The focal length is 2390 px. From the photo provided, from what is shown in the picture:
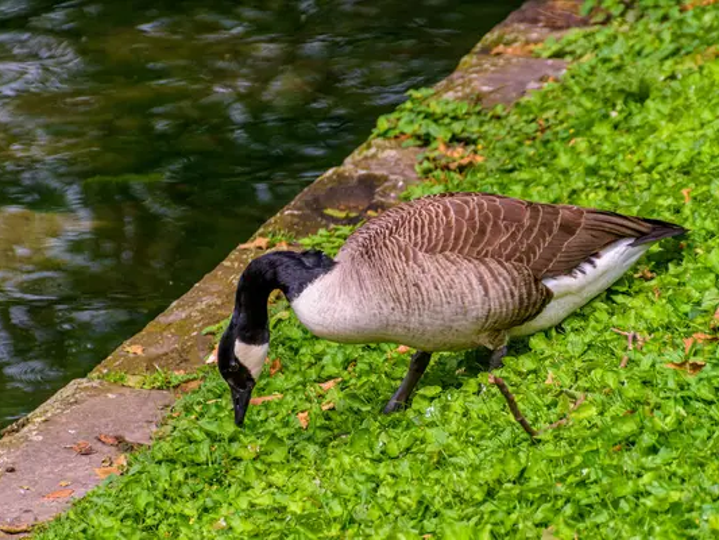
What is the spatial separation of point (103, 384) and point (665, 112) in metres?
5.21

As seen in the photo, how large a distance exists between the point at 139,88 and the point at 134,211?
4.56 m

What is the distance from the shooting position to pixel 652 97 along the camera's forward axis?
63.9 feet

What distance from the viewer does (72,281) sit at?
2158 cm

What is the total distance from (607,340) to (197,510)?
2.33m

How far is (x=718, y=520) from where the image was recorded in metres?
8.64

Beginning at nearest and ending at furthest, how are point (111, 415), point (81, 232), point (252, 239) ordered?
point (111, 415) < point (252, 239) < point (81, 232)

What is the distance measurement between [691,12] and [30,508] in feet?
35.0

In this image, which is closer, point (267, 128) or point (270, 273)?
point (270, 273)

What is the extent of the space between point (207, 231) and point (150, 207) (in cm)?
105

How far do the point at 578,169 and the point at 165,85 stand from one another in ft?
35.8

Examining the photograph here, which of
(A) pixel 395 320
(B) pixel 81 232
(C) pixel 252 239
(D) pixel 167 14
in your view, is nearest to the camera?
(A) pixel 395 320

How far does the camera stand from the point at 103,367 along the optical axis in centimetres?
1668

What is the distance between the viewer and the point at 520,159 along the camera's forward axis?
19.2 m

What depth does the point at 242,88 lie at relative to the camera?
91.4ft

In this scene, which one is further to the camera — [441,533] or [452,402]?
[452,402]

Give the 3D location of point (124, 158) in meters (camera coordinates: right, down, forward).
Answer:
(-2.48, -1.17, 25.19)

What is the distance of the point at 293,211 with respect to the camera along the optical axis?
19738mm

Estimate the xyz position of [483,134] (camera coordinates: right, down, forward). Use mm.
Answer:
(1077, -1176, 20697)

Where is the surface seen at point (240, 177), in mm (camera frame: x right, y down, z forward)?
(-1216, -947, 24462)

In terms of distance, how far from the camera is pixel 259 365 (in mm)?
13293

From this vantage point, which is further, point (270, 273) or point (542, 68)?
point (542, 68)

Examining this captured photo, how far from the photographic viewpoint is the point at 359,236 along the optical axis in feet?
43.2
